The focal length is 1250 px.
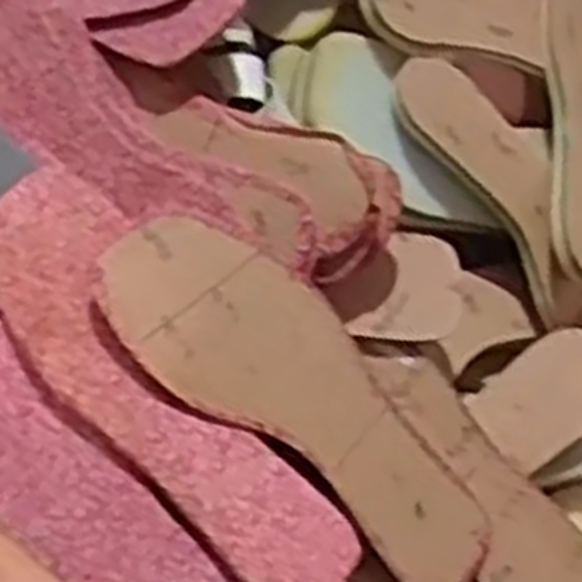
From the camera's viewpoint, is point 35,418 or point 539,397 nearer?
point 35,418

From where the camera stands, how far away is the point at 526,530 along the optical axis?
25.84 inches

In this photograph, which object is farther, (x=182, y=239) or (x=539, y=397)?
(x=539, y=397)

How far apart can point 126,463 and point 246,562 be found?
0.228ft

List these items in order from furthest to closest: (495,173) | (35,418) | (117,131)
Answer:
(495,173)
(117,131)
(35,418)

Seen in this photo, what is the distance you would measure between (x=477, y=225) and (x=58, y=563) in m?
0.320

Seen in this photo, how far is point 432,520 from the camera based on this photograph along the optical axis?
2.107 ft

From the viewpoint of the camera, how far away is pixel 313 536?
58.5 cm

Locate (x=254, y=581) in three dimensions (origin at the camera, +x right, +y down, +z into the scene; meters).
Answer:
(-0.017, 0.128, 0.566)

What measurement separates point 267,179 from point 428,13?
169 millimetres

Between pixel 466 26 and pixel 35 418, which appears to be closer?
pixel 35 418

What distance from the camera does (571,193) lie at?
0.765 m

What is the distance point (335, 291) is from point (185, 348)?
0.323 feet

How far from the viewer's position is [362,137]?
712mm

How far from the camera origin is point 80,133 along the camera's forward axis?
635 millimetres

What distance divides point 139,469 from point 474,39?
335mm

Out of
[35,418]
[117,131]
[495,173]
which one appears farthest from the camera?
[495,173]

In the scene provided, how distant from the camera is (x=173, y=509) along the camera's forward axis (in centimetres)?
57.5

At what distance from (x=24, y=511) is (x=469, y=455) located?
231 millimetres

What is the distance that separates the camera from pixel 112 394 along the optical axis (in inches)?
22.96

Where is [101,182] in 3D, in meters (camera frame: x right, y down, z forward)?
(-0.097, -0.055, 0.631)

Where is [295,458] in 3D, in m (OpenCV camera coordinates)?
(0.002, 0.079, 0.605)

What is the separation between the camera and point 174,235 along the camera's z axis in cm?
59.7
